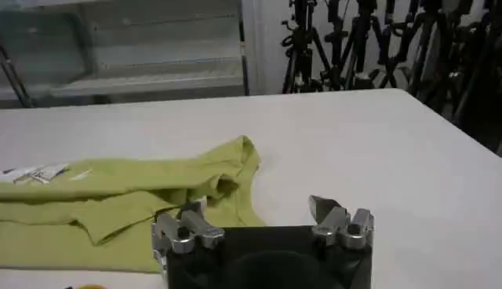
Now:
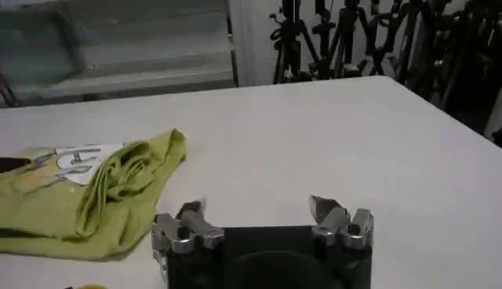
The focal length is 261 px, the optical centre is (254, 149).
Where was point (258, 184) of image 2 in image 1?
[269, 201]
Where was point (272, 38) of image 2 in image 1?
[283, 44]
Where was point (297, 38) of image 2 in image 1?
[309, 45]
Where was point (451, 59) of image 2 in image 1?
[465, 70]
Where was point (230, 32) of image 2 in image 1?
[242, 38]
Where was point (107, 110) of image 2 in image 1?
[117, 114]
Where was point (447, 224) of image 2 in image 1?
[469, 256]
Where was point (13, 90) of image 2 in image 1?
[26, 88]
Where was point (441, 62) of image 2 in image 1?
[456, 74]
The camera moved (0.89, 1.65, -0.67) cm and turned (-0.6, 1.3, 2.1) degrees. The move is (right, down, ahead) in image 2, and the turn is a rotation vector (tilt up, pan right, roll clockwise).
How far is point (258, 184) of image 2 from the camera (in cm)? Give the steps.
Same point in image 1: (269, 201)
Lens distortion: small
Corrected for the turn = (269, 201) rotated by (0.6, -1.3, -2.1) degrees = (265, 198)
Parallax in y = 198 − 184 = 14 px
Pixels from centre = 198 − 149 = 49 px
Depth = (focal length × move down − pixels from centre × move ahead) ÷ parallax = (261 × 1.65 − 49 × (-0.67)) ÷ 14 = (430.65 − (-32.83)) ÷ 14 = 463.48 ÷ 14 = 33.1 cm
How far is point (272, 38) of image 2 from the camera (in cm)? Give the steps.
Same point in image 1: (283, 44)
Lens distortion: small
Corrected for the turn = (283, 44) rotated by (0.6, -1.3, -2.1) degrees = (273, 40)
Parallax in y = 40 − 38 = 2 px, too small to triangulate
Estimated depth ≈ 129.3 cm
